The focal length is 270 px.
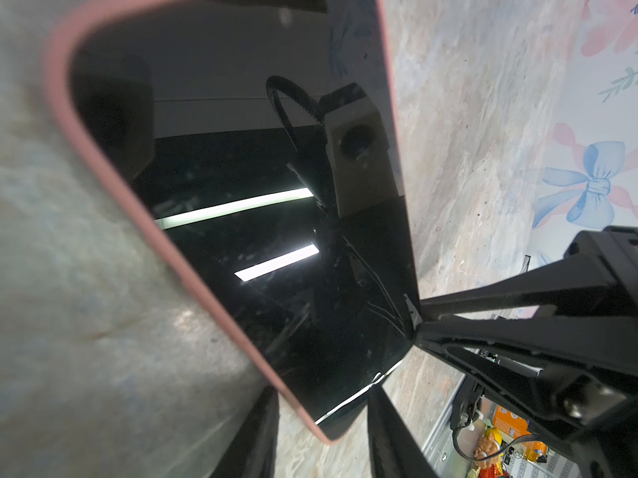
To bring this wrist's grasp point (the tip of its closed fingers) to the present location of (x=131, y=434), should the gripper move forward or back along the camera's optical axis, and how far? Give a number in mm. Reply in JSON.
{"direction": "back", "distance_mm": 28}

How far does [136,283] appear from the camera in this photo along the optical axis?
0.06 metres

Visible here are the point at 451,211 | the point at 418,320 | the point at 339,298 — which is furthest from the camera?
the point at 451,211

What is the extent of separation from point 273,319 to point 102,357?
0.04 metres

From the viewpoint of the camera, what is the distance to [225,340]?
7.7 cm

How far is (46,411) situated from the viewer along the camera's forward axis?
5.2 centimetres

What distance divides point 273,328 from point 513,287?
0.359 feet

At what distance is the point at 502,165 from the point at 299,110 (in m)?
0.26

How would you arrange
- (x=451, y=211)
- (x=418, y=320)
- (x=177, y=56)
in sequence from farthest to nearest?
(x=451, y=211) → (x=418, y=320) → (x=177, y=56)

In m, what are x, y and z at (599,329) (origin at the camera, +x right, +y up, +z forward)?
(0.104, -0.031, 0.096)

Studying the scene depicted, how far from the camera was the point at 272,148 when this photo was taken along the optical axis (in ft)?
0.23

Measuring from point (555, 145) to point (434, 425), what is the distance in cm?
51.0

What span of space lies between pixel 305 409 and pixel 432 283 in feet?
0.41

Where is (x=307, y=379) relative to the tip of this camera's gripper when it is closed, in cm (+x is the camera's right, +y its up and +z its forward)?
(-0.5, 0.3, 0.9)

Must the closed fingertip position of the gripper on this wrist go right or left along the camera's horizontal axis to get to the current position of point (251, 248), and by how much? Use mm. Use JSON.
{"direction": "left", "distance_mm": 19}

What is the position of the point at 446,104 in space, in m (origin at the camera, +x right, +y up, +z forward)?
(0.069, 0.067, 0.144)

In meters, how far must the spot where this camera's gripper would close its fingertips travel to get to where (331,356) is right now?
0.02

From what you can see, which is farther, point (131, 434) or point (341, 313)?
point (341, 313)

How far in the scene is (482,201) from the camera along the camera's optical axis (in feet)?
0.76

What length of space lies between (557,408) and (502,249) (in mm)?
268

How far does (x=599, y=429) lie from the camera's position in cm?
10.7

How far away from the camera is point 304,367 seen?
0.10 metres

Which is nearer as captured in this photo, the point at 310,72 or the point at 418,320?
the point at 310,72

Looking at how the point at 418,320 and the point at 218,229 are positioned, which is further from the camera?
the point at 418,320

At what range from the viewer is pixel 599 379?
0.305ft

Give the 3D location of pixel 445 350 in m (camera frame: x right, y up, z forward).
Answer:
(0.061, -0.051, 0.128)

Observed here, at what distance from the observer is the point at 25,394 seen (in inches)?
1.96
